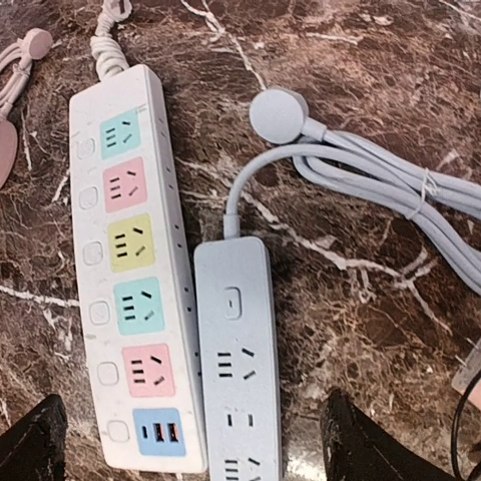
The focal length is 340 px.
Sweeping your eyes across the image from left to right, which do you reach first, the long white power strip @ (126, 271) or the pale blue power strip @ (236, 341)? the long white power strip
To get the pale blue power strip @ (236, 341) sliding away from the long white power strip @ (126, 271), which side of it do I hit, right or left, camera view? left
